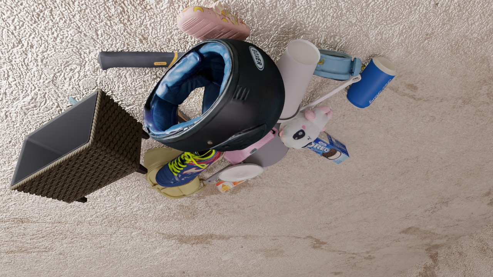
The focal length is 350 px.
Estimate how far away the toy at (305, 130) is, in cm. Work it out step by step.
Edge pixels: (282, 141), (332, 111)
Real span across the line of sight ~ 18.1 cm
Span in the image = sqrt((332 - 282)**2 + (141 - 111)**2) = 58 px
Distance = focal length * real span / span in the image = 350 * 18.1 / 58 = 109.2 cm
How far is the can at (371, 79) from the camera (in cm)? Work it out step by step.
Edge pixels: (389, 60), (353, 104)
Real span across the line of sight ~ 16.7 cm
Span in the image = sqrt((389 - 353)**2 + (104 - 60)**2) = 57 px
Distance = focal length * real span / span in the image = 350 * 16.7 / 57 = 102.5 cm
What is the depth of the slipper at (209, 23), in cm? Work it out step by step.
Edge pixels: (178, 27), (249, 27)
Real span across the line of sight ~ 16.0 cm
Span in the image = 249 - 178 = 71 px
Distance = focal length * real span / span in the image = 350 * 16.0 / 71 = 78.9 cm
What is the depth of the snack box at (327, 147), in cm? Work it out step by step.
Edge pixels: (315, 139), (348, 157)
Real span across the line of sight ~ 13.3 cm
Span in the image = sqrt((348 - 315)**2 + (157 - 139)**2) = 38 px
Distance = focal length * real span / span in the image = 350 * 13.3 / 38 = 122.5 cm
